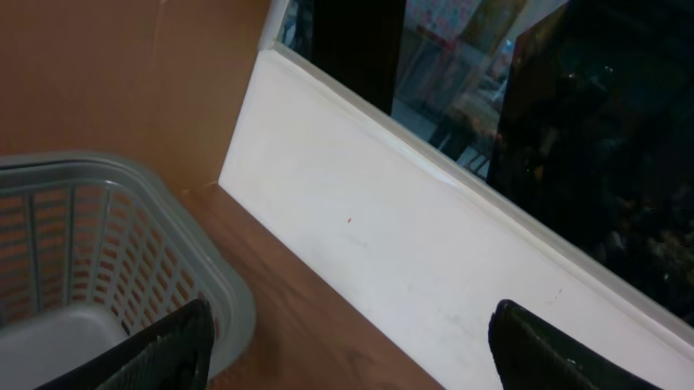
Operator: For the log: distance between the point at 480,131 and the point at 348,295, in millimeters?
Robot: Looks like 447 millimeters.
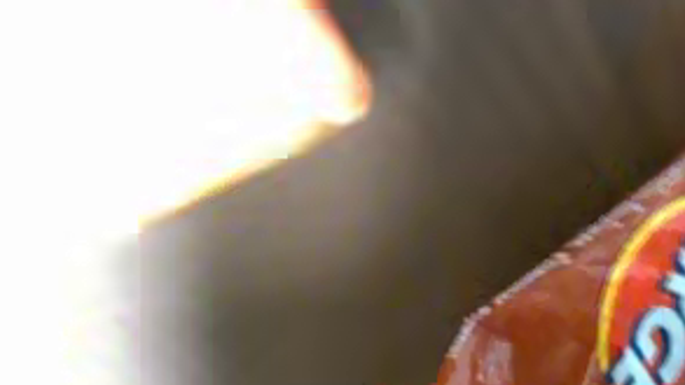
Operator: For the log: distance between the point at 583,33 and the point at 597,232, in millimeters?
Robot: Looks like 30 millimeters.
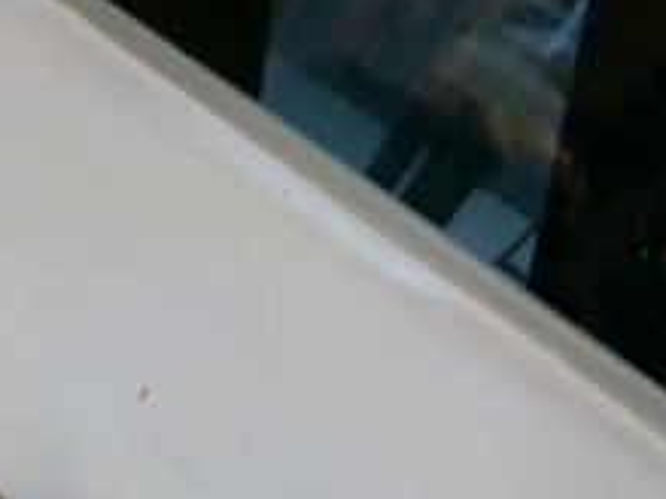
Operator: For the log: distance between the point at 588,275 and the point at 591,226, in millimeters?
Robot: Looks like 29 millimeters.
